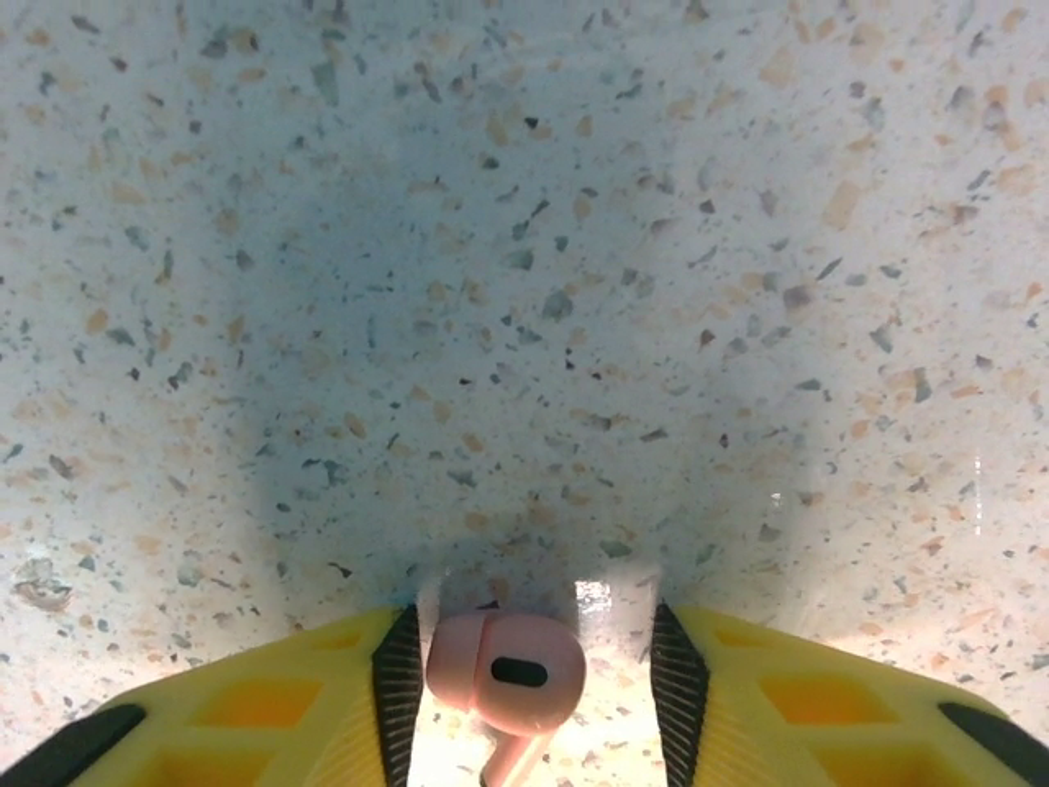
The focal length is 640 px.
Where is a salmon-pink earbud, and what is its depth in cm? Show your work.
Pixel: (500, 664)
Opposite edges: (465, 710), (581, 647)
Size in the image = √((581 - 465)² + (710 - 647)²) = 132 px
Actual size ≈ 1.8 cm
Depth = focal length × actual size / size in the image = 640 × 1.8 / 132 = 8.7 cm
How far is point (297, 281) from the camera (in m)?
0.077
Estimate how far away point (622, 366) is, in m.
0.081
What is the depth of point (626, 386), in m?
0.082
